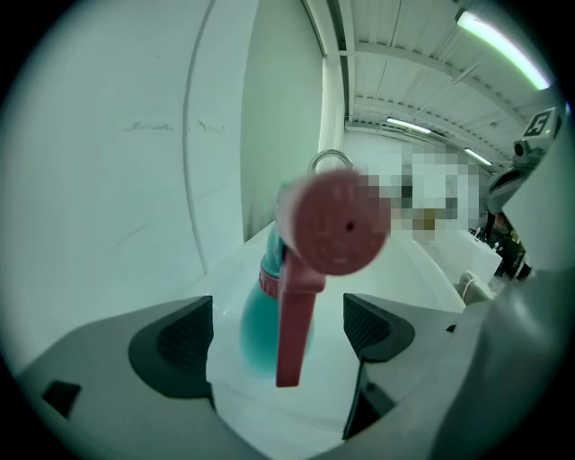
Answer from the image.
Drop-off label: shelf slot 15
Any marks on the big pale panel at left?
Yes, it has a few faint grey scuffs or scratches.
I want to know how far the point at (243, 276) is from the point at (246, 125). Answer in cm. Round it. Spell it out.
thirty-six centimetres
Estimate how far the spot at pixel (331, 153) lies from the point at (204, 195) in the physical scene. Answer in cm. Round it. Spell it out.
thirty-seven centimetres
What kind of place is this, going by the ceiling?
It looks like a workshop or warehouse-style room with a white ribbed ceiling and strip lights.
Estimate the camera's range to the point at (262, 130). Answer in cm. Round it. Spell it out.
thirty-six centimetres
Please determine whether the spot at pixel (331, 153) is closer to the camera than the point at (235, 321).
no
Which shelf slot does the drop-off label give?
Slot 15
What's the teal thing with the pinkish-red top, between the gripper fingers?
A bottle with a nozzle top
